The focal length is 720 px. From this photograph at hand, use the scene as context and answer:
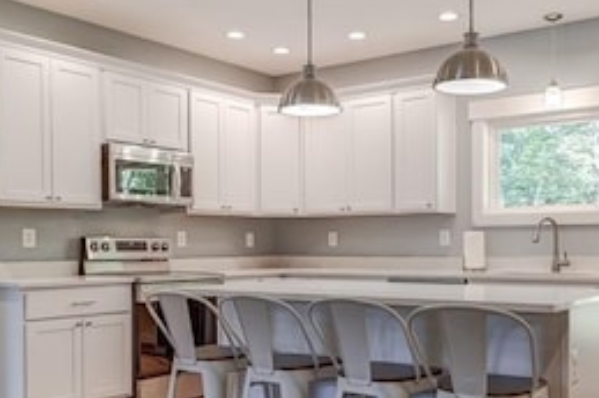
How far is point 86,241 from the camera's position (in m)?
5.09

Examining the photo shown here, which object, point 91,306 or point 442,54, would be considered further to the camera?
point 442,54

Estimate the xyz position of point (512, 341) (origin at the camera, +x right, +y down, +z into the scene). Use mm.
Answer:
(849, 567, 2741)

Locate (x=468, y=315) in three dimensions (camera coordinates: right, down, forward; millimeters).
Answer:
(565, 391, 2313)

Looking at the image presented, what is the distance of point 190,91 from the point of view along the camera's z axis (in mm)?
5757

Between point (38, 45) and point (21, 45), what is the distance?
100 mm

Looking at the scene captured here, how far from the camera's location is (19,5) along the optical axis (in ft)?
16.5

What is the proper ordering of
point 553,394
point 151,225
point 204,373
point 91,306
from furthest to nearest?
point 151,225, point 91,306, point 204,373, point 553,394

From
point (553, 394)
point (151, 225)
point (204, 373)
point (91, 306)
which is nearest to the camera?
point (553, 394)

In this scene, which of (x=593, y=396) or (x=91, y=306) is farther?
(x=91, y=306)

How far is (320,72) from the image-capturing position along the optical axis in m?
6.51

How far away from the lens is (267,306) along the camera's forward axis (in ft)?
9.71

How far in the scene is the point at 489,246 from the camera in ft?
17.6

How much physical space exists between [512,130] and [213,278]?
253 centimetres

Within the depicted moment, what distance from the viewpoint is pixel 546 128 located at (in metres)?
5.26

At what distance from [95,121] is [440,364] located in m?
3.16

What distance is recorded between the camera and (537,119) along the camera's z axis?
5.24 metres

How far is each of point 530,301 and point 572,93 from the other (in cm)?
303

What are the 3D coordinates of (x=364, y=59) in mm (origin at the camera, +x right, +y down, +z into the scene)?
(578, -1185, 6228)

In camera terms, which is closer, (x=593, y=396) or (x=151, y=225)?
(x=593, y=396)

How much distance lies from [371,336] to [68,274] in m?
2.77

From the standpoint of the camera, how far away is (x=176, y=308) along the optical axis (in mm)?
3233

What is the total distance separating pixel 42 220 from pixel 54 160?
482mm
